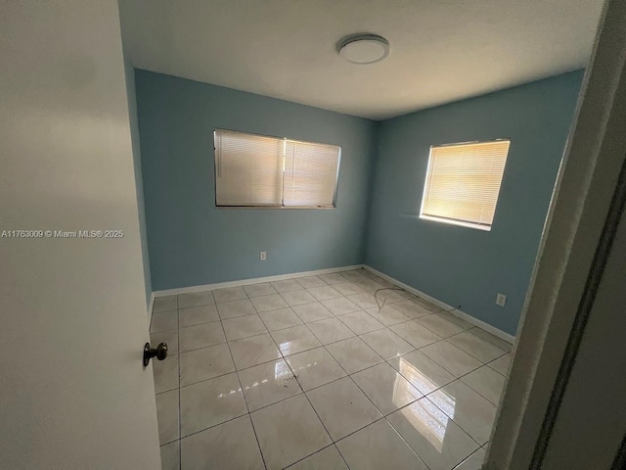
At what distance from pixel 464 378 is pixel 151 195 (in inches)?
133

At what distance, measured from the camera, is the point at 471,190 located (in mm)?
2531

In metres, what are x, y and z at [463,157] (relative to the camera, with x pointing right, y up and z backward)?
(1.70, 0.88, -2.59)

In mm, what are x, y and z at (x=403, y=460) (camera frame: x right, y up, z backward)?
(482, -1201, -1214)

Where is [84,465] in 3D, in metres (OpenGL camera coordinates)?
(-0.40, -0.40, -0.39)

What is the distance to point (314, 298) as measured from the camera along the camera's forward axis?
2.91 m

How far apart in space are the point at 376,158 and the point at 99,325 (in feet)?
12.5

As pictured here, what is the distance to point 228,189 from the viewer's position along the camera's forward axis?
2.82m

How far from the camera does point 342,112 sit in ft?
10.6

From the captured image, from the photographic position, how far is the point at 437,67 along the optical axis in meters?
1.89

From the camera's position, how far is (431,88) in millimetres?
2299

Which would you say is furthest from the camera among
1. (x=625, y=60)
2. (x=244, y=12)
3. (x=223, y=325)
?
(x=223, y=325)

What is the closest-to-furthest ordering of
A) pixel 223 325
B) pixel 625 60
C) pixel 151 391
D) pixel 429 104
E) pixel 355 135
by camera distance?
pixel 625 60 → pixel 151 391 → pixel 223 325 → pixel 429 104 → pixel 355 135

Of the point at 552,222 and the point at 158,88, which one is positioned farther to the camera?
the point at 158,88

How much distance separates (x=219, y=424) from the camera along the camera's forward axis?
132 cm

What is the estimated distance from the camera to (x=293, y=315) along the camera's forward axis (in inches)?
98.0

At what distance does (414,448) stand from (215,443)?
1093mm

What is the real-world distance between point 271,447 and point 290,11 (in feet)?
8.29

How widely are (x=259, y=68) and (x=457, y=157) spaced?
232 cm

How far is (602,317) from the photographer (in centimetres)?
29

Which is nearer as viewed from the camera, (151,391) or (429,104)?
(151,391)

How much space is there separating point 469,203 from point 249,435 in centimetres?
289

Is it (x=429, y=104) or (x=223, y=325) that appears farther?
(x=429, y=104)
